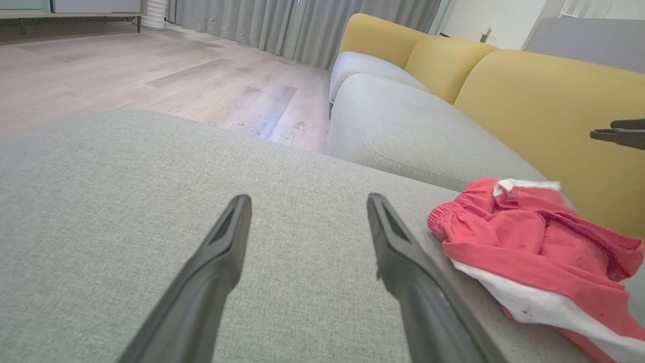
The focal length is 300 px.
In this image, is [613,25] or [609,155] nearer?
[609,155]

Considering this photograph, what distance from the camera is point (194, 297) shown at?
0.065 metres

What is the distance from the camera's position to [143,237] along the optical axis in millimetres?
206

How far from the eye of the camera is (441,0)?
10.421 feet

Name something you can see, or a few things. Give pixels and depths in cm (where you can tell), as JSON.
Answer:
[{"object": "yellow backrest", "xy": [555, 100], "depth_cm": 94.2}, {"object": "garment", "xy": [537, 251]}]

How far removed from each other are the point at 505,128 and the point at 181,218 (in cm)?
122.7

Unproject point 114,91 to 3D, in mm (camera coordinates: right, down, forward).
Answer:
(-953, -415, 1288)

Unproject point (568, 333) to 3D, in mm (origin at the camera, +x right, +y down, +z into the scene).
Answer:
(189, 116, 228)

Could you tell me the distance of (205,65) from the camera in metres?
2.108

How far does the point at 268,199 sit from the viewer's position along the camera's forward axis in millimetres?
286

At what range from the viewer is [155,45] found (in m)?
2.200

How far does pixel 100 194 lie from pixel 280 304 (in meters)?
0.175

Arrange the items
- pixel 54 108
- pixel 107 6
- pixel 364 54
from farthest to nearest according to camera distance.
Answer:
pixel 364 54 → pixel 107 6 → pixel 54 108

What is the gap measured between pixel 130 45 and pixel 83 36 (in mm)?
288

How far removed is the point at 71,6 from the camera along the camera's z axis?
1.648 m

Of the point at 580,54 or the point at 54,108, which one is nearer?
the point at 54,108

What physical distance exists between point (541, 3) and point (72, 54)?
2.580 metres

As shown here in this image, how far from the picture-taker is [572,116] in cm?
86.0
